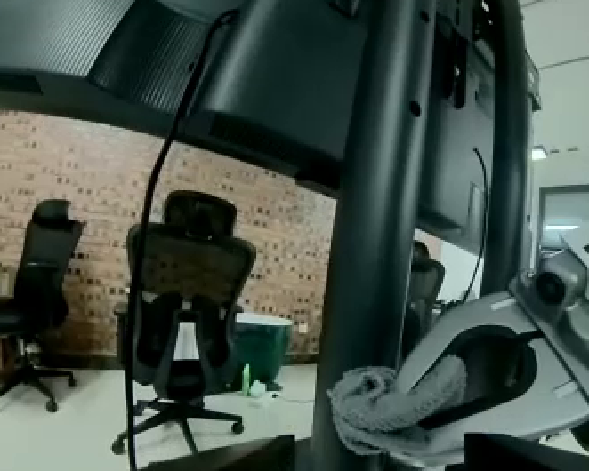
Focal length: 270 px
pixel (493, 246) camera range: 0.258 meters
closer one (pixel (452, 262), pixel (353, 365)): pixel (353, 365)
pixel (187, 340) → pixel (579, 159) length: 4.206 meters
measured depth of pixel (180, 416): 1.262 meters
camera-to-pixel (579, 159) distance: 2.150 meters
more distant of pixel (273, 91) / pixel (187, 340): pixel (187, 340)
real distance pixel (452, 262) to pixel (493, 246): 3.971 meters
